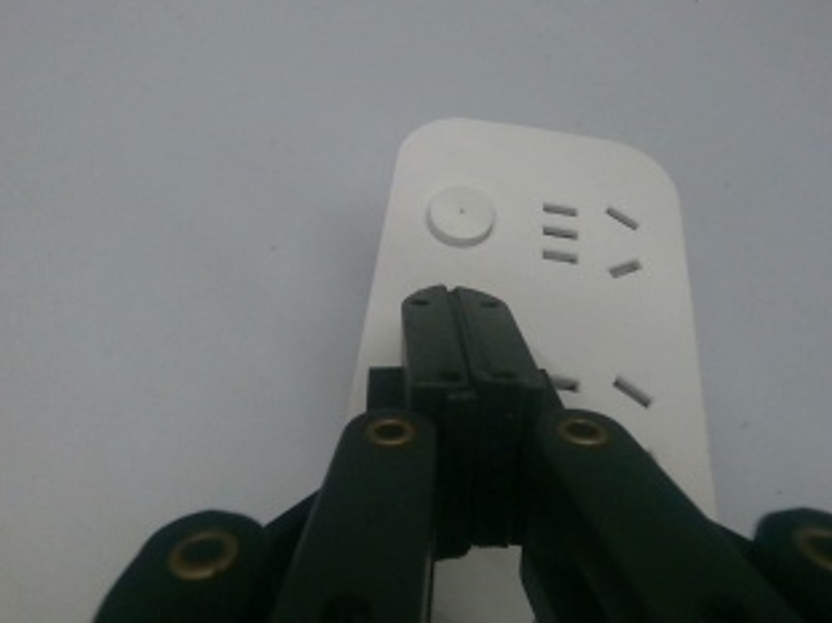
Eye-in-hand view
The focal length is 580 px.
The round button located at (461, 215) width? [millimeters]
14 millimeters, roughly.

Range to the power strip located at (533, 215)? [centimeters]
I'd say 12.8 centimeters.

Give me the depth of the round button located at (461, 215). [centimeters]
That's 12.5 centimeters.

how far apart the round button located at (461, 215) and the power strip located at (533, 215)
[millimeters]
Roughly 17 millimeters.

